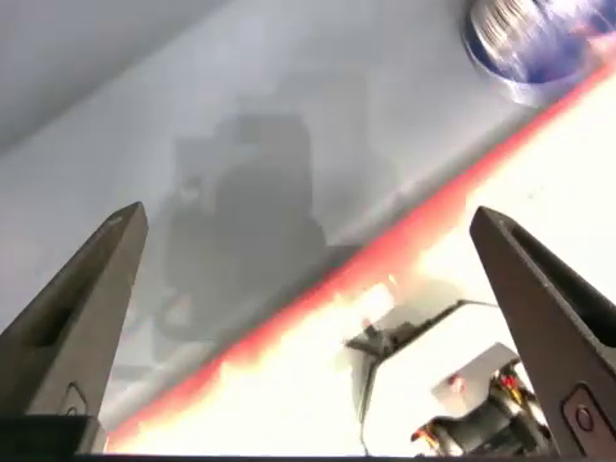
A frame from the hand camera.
Tell me the distance between the surface at (374, 41) and the surface at (220, 249). A rough figure will do. 5 in
How far does the surface at (612, 49) lie from the point of view of this shot? A rough figure will do. 8 in
Work out how far the surface at (166, 189) is from the camera's viewpoint. A rough figure will do. 8 in
Guess how far the surface at (182, 126) is from the lens. A rough figure will do. 8 in
What's the distance between the surface at (198, 284) and the surface at (231, 21)? A rough figure will do. 5 in
What distance separates the surface at (198, 284) from the camera? A rough figure will do. 7 in
What is the distance between the surface at (166, 189) and the surface at (612, 49), measured point to point? A rough figure will do. 9 in
What's the range from the camera to the surface at (220, 249)? A rough figure will do. 8 in
